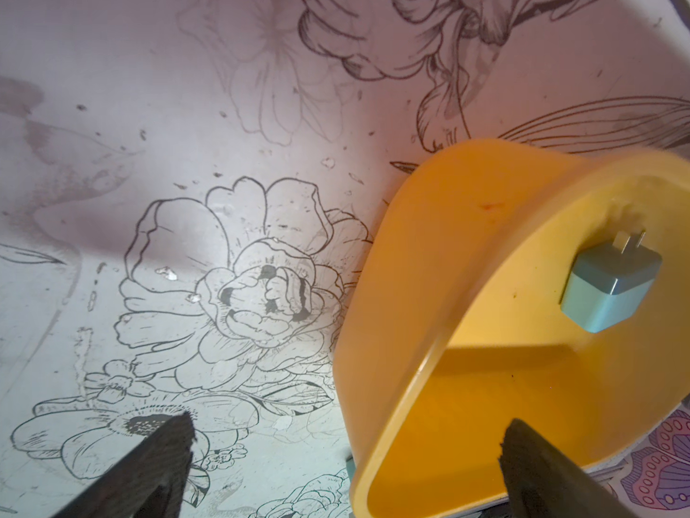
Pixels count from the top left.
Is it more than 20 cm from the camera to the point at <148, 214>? Nope
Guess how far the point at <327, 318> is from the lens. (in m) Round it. About 0.16 m
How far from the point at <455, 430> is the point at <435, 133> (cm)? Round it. About 15 cm
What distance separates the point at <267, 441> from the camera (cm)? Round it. About 19 cm
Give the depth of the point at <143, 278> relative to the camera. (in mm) About 117 mm
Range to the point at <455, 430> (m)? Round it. About 0.18 m
